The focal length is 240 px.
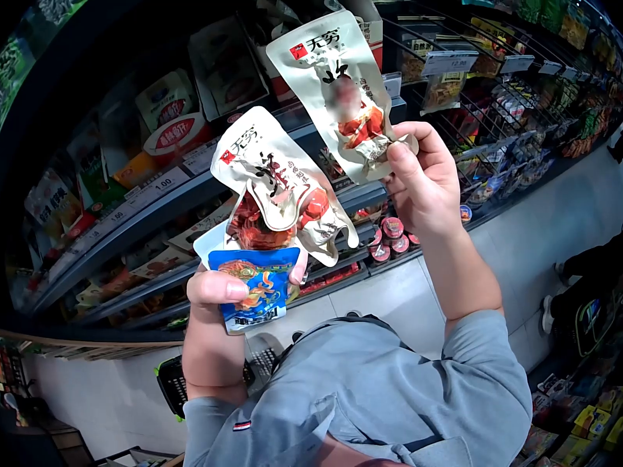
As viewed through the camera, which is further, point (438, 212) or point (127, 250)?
point (127, 250)

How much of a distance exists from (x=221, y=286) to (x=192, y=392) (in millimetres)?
262

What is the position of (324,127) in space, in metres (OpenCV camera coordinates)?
(0.011, -0.088, 0.186)

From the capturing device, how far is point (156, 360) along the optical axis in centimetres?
121.5

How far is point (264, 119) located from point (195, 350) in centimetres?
28.8

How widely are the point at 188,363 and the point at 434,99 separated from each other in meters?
0.74

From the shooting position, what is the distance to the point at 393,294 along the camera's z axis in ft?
4.16

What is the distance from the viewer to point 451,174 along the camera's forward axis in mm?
195

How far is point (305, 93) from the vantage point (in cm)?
17.6

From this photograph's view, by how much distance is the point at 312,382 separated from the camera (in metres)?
0.29

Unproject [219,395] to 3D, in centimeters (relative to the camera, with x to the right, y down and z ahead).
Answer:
(-13.3, 23.0, 26.6)

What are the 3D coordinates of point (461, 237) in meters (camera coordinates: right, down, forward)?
(0.162, 0.004, 0.224)

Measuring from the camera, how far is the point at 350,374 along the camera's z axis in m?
0.28

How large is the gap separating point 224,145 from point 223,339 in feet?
0.74

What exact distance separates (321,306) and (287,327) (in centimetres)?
26.5

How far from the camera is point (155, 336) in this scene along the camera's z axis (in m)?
1.06

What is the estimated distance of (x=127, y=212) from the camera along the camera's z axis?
26.6 cm

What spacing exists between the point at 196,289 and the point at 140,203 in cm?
20.1

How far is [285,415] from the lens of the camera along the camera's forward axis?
0.726 ft
